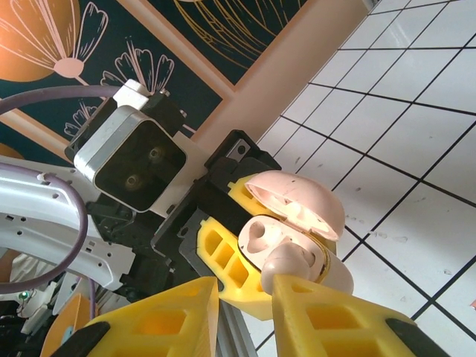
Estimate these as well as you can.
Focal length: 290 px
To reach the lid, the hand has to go right.
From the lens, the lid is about 11.2 cm away.
